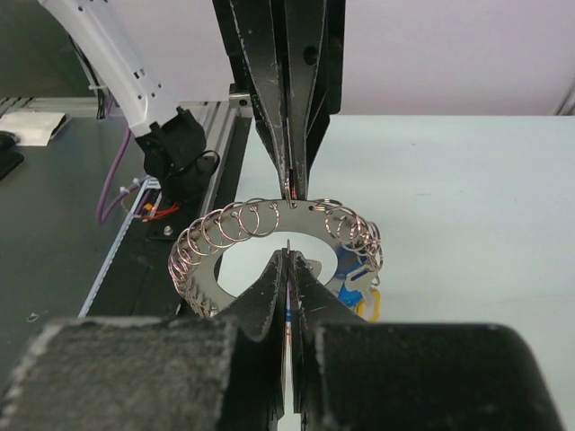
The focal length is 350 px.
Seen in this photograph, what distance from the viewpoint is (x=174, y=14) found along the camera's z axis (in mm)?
674

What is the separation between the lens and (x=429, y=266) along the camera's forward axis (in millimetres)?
488

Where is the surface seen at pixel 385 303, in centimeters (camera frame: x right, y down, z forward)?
(12.2, 11.0, 45.3)

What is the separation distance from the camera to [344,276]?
8.85 inches

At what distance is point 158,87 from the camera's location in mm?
472

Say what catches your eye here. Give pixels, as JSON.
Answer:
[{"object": "keyring", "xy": [260, 221]}]

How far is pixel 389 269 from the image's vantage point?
1.595 feet

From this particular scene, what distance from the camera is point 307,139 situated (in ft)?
0.665

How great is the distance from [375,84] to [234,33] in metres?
0.620

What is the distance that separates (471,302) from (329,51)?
1.248 feet

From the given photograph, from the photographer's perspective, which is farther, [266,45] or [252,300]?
[266,45]

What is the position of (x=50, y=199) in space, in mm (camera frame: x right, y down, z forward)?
(-419, -32, 605)

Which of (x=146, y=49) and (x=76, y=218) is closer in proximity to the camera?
(x=76, y=218)

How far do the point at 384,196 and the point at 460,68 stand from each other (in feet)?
1.192

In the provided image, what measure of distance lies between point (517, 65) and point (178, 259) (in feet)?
2.616

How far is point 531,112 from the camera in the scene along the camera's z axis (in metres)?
0.783

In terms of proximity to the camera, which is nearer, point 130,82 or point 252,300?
point 252,300

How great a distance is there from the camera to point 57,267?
19.89 inches
